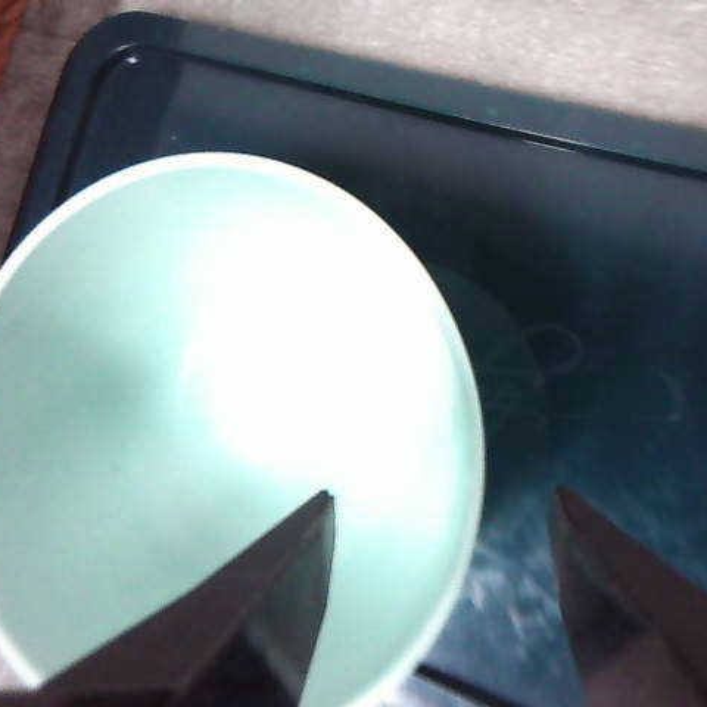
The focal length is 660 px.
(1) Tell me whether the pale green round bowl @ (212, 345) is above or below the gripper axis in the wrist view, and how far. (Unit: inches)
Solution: Up by 0.2 in
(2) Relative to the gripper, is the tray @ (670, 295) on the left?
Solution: No
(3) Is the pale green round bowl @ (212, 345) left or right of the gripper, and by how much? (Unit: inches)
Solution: Left by 2.6 in
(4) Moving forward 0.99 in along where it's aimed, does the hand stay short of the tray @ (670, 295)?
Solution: Yes
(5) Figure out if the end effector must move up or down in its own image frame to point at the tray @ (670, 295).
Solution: Up
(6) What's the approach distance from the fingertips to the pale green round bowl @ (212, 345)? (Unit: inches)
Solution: About 2.9 in
